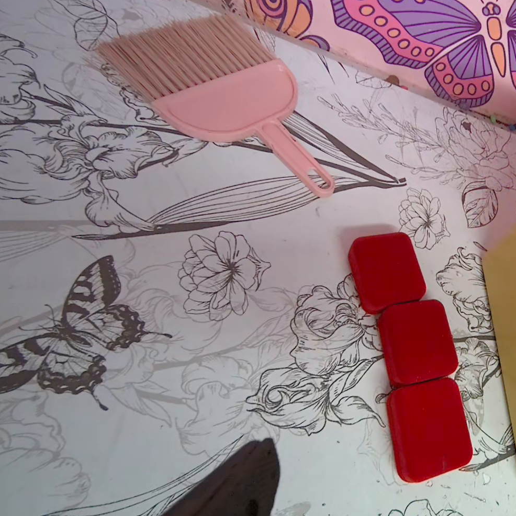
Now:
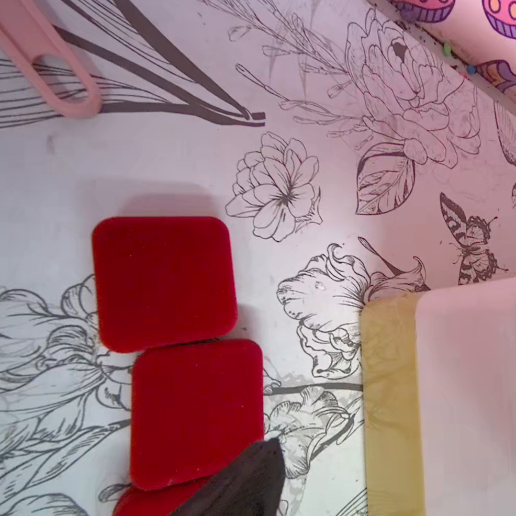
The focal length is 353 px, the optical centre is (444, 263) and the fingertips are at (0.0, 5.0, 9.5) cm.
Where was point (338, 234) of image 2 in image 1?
[461, 241]
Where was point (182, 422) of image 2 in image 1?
[414, 345]
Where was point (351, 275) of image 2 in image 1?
[475, 265]
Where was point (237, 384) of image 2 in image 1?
[436, 322]
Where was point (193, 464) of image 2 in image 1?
[426, 368]
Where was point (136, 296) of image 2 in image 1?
[376, 277]
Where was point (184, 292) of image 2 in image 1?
[398, 273]
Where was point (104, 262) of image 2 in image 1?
[358, 262]
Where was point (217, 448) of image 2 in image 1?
[434, 361]
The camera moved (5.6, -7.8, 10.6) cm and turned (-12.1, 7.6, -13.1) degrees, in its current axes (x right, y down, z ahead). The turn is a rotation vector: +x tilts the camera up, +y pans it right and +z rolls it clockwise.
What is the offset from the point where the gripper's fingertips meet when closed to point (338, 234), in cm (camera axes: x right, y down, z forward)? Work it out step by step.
Same point in image 1: (461, 241)
Lens distortion: small
With the camera's turn undone = (461, 241) rotated by (12.1, -7.6, 13.1) degrees = (428, 164)
Disparity in x = 428 - 338 = 90 px
Pixels from centre = 428 - 444 = -16 px
Depth = (focal length * move right - pixels from centre * move ahead) / disparity = (353 * 5.6 - (-16) * 10.6) / 90 = (1976.8 - (-169.6)) / 90 = 2146.4 / 90 = 23.8 cm
Right of the camera: about -7.1 cm
Down from the camera: about -1.8 cm
Offset = (right, down, depth) - fingertips = (-7.1, -1.8, 23.8) - (0.0, 5.0, 9.5) = (-7.1, -6.8, 14.3) cm
Is that point where the fingertips would close? no
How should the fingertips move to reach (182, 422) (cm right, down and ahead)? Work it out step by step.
Same point in image 1: (414, 345)
Lens distortion: small
With the camera's turn undone = (414, 345) rotated by (12.1, -7.6, 13.1) degrees = (358, 256)
Disparity in x = 358 - 182 = 176 px
Pixels from centre = 358 - 444 = -86 px
Depth = (focal length * move right - pixels from centre * move ahead) / disparity = (353 * 5.6 - (-86) * 10.6) / 176 = (1976.8 - (-911.6)) / 176 = 2888.4 / 176 = 16.4 cm
Right of the camera: about -12.1 cm
Down from the camera: about 6.9 cm
Offset = (right, down, depth) - fingertips = (-12.1, 6.9, 16.4) - (0.0, 5.0, 9.5) = (-12.1, 1.9, 6.9) cm
Is that point where the fingertips would close? no
